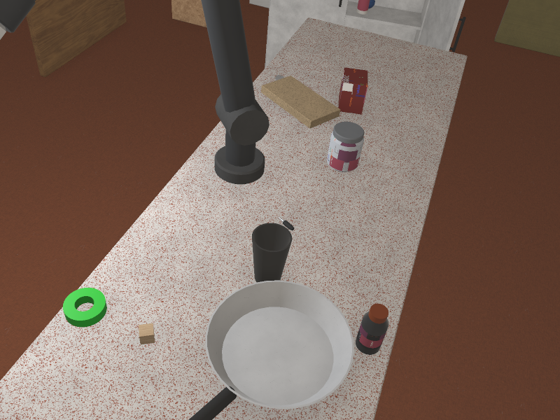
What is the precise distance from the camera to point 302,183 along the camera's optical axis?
1235 millimetres

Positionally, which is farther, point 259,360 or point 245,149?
point 245,149

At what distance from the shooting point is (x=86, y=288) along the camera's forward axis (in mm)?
950

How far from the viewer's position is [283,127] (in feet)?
4.567

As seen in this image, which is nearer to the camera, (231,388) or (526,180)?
(231,388)

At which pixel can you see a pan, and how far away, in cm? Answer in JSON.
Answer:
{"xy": [276, 347], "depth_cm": 91.3}

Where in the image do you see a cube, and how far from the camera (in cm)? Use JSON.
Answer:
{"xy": [146, 333], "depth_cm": 88.9}

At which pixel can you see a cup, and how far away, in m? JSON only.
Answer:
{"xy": [270, 260], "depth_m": 0.945}

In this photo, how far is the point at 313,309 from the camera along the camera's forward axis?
37.76 inches

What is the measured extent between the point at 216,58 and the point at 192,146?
1.487 m

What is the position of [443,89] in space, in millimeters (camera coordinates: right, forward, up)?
(481, 1605, 355)

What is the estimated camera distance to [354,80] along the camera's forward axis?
142.1 cm

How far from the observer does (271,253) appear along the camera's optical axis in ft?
3.051

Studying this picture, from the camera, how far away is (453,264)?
2089mm

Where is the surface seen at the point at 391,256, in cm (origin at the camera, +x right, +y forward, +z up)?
(22.4, 109.4, -9.3)

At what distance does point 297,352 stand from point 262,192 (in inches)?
16.00

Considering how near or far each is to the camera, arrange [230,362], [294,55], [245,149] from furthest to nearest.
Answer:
[294,55]
[245,149]
[230,362]

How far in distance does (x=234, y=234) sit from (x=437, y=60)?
1017 millimetres

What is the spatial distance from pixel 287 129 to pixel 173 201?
384mm

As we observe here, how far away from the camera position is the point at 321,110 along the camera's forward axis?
1420 mm
